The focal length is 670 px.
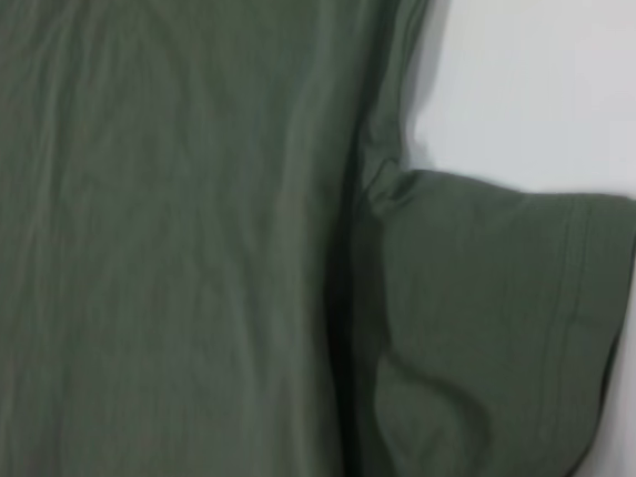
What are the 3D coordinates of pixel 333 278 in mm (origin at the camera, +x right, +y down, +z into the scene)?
(6, 15, 254)

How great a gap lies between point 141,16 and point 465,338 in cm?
26.9

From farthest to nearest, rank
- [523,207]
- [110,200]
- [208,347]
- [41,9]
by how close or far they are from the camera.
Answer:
1. [41,9]
2. [110,200]
3. [208,347]
4. [523,207]

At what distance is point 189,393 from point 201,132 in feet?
0.403

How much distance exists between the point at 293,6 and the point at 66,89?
16.8cm

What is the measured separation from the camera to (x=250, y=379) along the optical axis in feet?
0.866

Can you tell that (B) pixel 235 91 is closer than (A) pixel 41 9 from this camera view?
Yes

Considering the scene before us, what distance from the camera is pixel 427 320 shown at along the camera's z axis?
229 mm

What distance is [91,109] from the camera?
0.382m

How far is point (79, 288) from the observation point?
0.343 meters

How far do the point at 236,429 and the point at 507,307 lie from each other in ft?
0.378

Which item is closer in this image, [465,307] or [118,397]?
[465,307]

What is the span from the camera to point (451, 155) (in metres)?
0.243

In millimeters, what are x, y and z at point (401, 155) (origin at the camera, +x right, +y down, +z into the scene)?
(31, -31, 255)

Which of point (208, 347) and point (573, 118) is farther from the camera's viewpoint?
point (208, 347)

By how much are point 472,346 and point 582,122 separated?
80 millimetres

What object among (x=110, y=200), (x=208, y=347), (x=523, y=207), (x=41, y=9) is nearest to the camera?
(x=523, y=207)

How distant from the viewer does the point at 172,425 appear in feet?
0.920

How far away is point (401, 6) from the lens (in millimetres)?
271

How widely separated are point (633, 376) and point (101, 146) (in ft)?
0.931

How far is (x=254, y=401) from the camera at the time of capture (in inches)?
10.23

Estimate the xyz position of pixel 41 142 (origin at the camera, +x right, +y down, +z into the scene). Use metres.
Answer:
(-0.164, -0.057, 0.402)

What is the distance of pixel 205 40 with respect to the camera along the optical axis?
1.117ft
